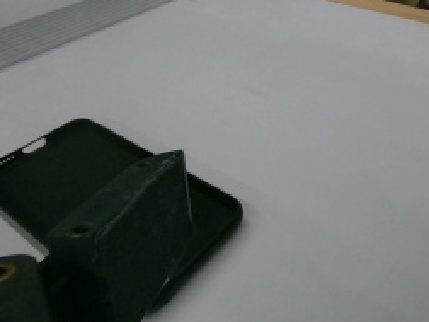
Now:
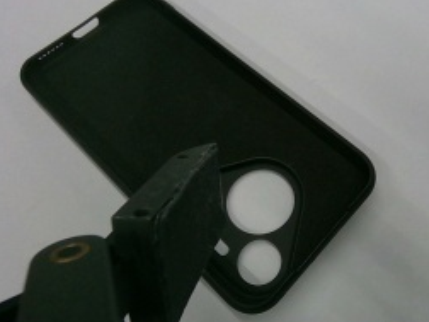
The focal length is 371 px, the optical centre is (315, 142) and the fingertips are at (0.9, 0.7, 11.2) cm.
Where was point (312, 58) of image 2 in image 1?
[206, 150]
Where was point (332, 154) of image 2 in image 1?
[213, 205]
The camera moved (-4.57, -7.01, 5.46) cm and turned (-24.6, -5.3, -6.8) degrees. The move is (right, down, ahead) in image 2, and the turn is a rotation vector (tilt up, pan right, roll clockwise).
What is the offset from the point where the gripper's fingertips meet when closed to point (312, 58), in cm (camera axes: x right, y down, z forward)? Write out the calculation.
In image 1: (206, 150)
Lens distortion: small
With the camera's turn undone = (206, 150) rotated by (24.6, 5.3, 6.8) degrees = (244, -29)
Parallax in y = -29 - 58 = -87 px
Pixels from centre = -29 - 142 = -171 px
Depth = (focal length * move down - pixels from centre * move ahead) / parallax = (371 * (-7.01) - (-171) * 5.46) / (-87) = (-2600.71 - (-933.66)) / (-87) = -1667.05 / (-87) = 19.2 cm
Right of the camera = (x - centre x) * depth / focal length = (312 - 315) * 19.2 / 371 = -0.2 cm
Down from the camera = (y - centre y) * depth / focal length = (58 - 142) * 19.2 / 371 = -4.3 cm
From the fingertips = (right, down, depth) - fingertips = (-0.2, -4.3, 19.2) - (0.9, 0.7, 11.2) = (-1.1, -5.0, 8.0) cm
Between the fingers? no
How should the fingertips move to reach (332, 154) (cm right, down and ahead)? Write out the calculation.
In image 1: (213, 205)
Lens distortion: small
With the camera's turn undone = (213, 205) rotated by (24.6, 5.3, 6.8) degrees = (250, 33)
Parallax in y = 33 - 154 = -121 px
Pixels from centre = 33 - 142 = -109 px
Depth = (focal length * move down - pixels from centre * move ahead) / parallax = (371 * (-7.01) - (-109) * 5.46) / (-121) = (-2600.71 - (-595.14)) / (-121) = -2005.57 / (-121) = 16.6 cm
Right of the camera = (x - centre x) * depth / focal length = (332 - 315) * 16.6 / 371 = 0.8 cm
Down from the camera = (y - centre y) * depth / focal length = (154 - 142) * 16.6 / 371 = 0.5 cm
From the fingertips = (right, down, depth) - fingertips = (0.8, 0.5, 16.6) - (0.9, 0.7, 11.2) = (-0.1, -0.2, 5.4) cm
Between the fingers? no
